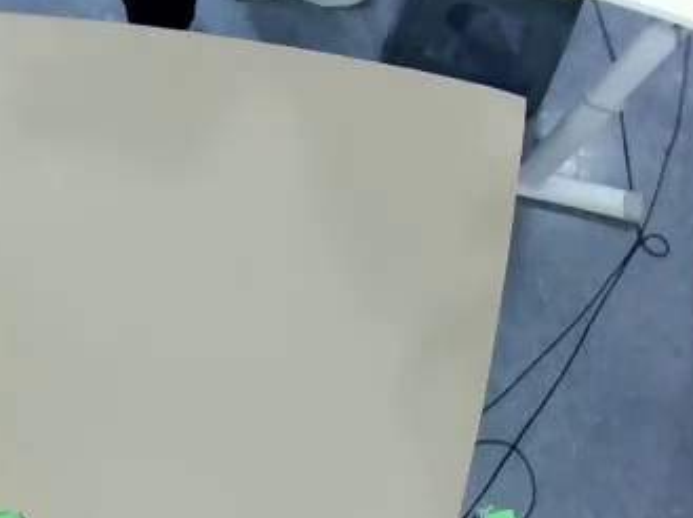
Query: which is nearer, the point at x=565, y=247 or the point at x=161, y=169
Options: the point at x=161, y=169 | the point at x=565, y=247
Result: the point at x=161, y=169
Query: What is the depth value of the point at x=154, y=493?
Options: 0.30 meters | 0.10 meters | 0.53 meters | 0.17 meters
Result: 0.53 meters
Query: whats closer to the camera the point at x=180, y=232 or the point at x=668, y=91
Options: the point at x=668, y=91 | the point at x=180, y=232
Result: the point at x=180, y=232
Query: The point at x=542, y=97 — depth?
Options: 1.51 meters | 3.86 meters | 2.42 meters | 6.17 meters
Result: 1.51 meters
Query: In this photo, does the point at x=672, y=500 lie less than 1 meter from the point the shot was taken from?
Options: No | Yes
Result: No
